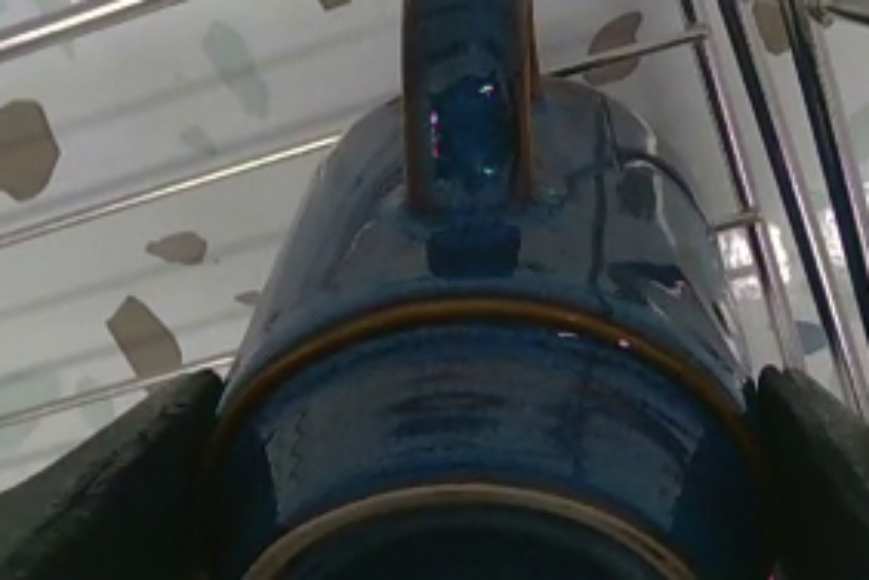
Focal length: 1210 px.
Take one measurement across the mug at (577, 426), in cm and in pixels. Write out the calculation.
Real size ≈ 5.5 cm
Endpoints: (251, 326), (763, 484)
Size in the image = √((763 − 251)² + (484 − 326)²) = 536 px
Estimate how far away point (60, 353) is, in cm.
22.7
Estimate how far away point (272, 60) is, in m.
0.21
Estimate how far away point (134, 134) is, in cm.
21.4
